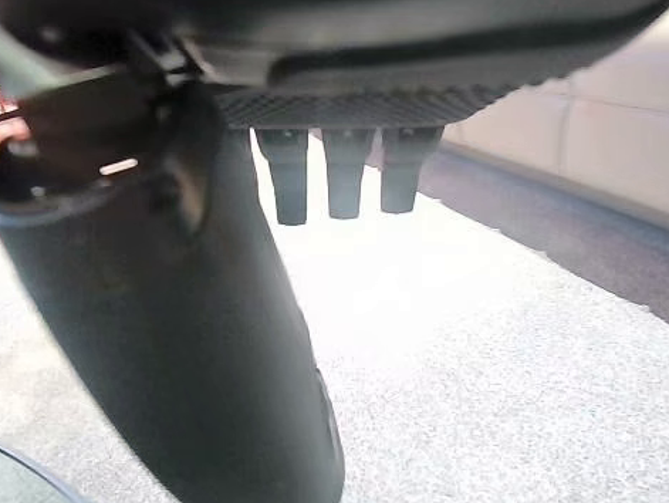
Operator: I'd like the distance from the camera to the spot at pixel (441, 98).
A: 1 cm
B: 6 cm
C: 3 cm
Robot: B
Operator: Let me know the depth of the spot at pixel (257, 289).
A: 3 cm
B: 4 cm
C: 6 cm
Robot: C
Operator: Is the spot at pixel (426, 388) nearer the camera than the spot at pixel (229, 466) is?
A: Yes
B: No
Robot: B
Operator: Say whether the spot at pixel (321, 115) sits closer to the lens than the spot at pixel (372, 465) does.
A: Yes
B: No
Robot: A
